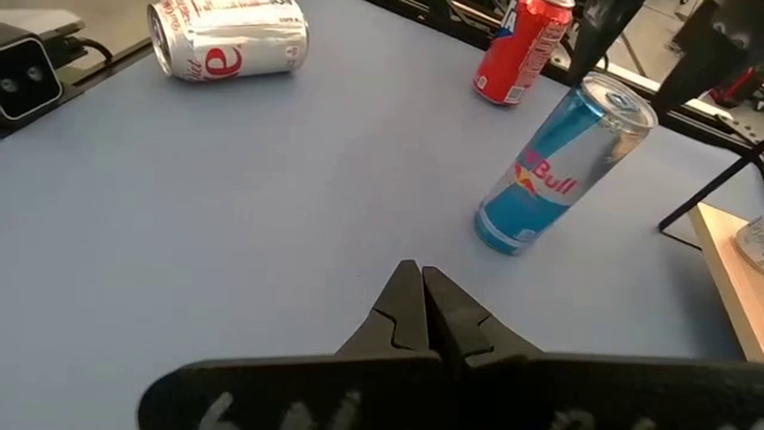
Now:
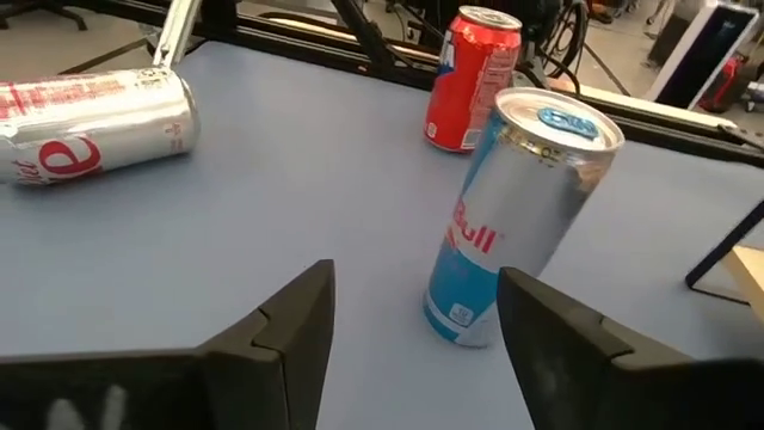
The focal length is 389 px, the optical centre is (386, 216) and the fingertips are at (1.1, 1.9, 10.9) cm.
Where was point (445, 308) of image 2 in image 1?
[509, 230]
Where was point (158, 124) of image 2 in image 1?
[283, 45]
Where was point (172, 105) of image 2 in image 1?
[294, 30]
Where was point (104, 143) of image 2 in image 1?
[246, 55]
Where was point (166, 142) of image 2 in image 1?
[284, 61]
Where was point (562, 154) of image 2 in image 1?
[619, 125]
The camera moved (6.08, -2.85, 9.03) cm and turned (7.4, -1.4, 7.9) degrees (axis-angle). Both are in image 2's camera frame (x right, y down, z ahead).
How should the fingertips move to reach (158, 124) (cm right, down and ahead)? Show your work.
In image 1: (283, 45)
Lens distortion: small
Without the rotation = (283, 45) rotated by (-7.4, 1.4, -7.9) degrees = (279, 117)
Parallax in x = 279 - 158 = 121 px
Pixels from centre = 279 - 386 = -107 px
Depth = (focal length * move right - pixels from centre * move ahead) / parallax = (389 * 6.08 - (-107) * 9.03) / 121 = (2365.12 - (-966.21)) / 121 = 3331.33 / 121 = 27.5 cm
Right of the camera ~ -16.3 cm
Down from the camera ~ -6.6 cm
Offset = (right, down, depth) - fingertips = (-16.3, -6.6, 27.5) - (1.1, 1.9, 10.9) = (-17.4, -8.5, 16.6) cm
Between the fingers? no
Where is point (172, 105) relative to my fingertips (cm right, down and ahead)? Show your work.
In image 1: (294, 30)
Lens distortion: small
Without the rotation = (294, 30) rotated by (-7.4, 1.4, -7.9) degrees = (288, 102)
Parallax in x = 288 - 172 = 116 px
Pixels from centre = 288 - 386 = -98 px
Depth = (focal length * move right - pixels from centre * move ahead) / parallax = (389 * 6.08 - (-98) * 9.03) / 116 = (2365.12 - (-884.94)) / 116 = 3250.06 / 116 = 28.0 cm
Right of the camera ~ -15.5 cm
Down from the camera ~ -8.1 cm
Offset = (right, down, depth) - fingertips = (-15.5, -8.1, 28.0) - (1.1, 1.9, 10.9) = (-16.6, -10.0, 17.1) cm
Between the fingers? no
